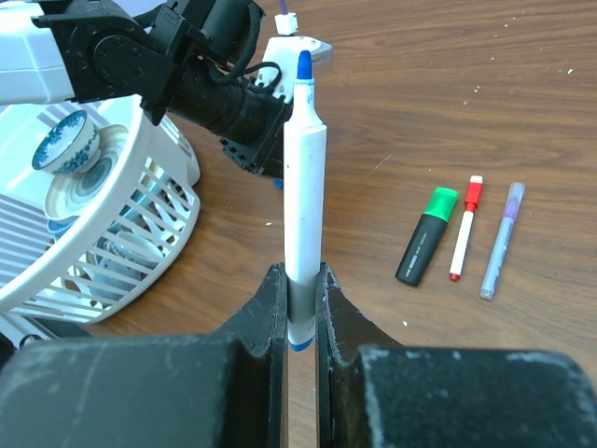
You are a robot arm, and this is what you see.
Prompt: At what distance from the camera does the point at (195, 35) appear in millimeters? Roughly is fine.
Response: 290 mm

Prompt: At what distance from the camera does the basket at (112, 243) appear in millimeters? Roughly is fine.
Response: 429 mm

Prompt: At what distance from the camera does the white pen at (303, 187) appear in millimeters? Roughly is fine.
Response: 111 mm

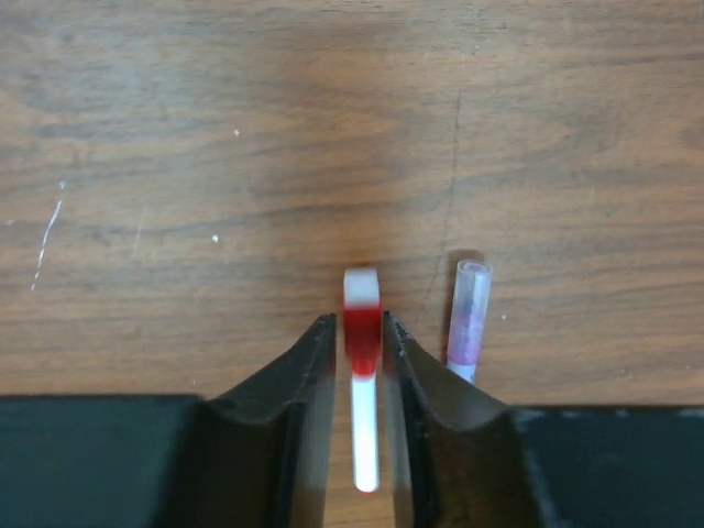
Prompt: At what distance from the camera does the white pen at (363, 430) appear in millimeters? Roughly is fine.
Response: 172 mm

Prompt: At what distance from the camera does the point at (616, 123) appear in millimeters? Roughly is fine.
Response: 141 mm

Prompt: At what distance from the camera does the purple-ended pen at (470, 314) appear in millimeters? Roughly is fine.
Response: 157 mm

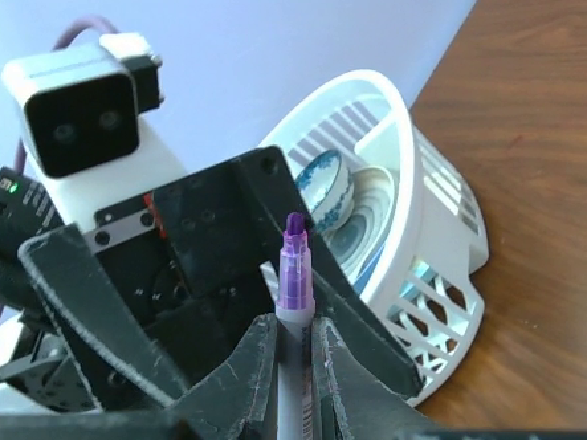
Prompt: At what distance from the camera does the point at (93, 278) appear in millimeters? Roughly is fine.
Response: 186 mm

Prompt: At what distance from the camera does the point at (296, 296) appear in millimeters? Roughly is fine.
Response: 138 mm

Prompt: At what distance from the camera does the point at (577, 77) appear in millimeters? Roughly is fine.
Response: 551 mm

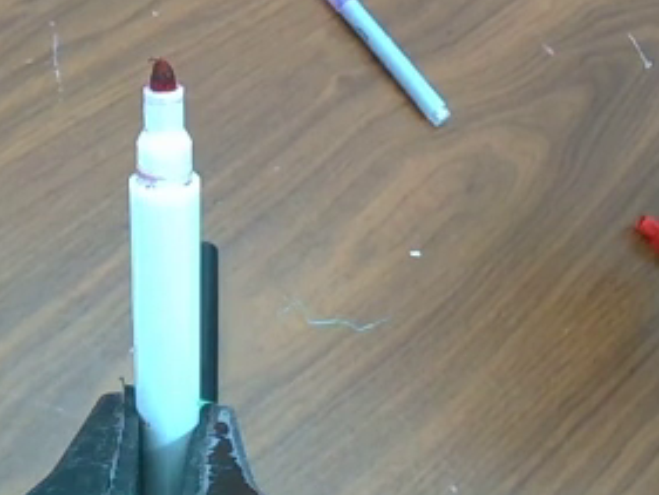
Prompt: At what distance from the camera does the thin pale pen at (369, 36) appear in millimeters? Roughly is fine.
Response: 481 mm

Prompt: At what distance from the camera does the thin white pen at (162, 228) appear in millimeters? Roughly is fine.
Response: 115 mm

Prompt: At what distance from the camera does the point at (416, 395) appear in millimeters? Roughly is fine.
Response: 416 mm

